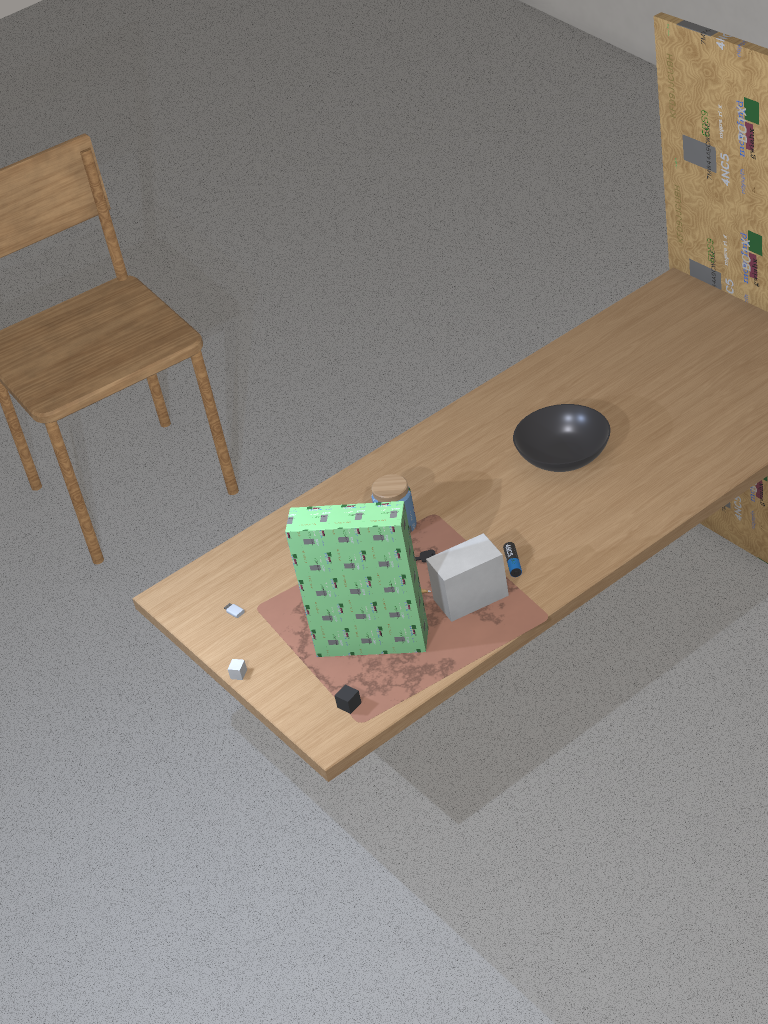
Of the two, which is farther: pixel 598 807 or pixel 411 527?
pixel 598 807

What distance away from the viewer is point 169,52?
21.290 feet

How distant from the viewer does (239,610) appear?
306.8 centimetres

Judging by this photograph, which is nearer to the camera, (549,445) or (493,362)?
(549,445)

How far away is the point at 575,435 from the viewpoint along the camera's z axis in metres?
3.292

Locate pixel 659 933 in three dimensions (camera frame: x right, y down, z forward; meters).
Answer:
(0.503, 0.770, 3.254)

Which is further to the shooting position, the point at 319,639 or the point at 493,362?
the point at 493,362

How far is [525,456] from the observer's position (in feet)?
10.489

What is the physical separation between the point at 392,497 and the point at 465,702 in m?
0.815

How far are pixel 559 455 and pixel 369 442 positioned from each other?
1307mm

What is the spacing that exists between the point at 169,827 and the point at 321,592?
3.237 ft

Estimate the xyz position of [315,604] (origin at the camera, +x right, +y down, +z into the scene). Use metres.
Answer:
(-0.111, 0.150, 2.881)

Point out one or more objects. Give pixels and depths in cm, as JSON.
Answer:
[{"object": "cube", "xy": [347, 699], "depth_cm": 283.5}, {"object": "block", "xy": [237, 669], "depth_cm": 293.5}]

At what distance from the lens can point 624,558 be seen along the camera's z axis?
9.937 feet

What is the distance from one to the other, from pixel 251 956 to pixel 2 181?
6.183 feet

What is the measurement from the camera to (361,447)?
4.506 metres

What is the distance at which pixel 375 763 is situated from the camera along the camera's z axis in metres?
3.680

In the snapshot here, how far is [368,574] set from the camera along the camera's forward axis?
2.827 m
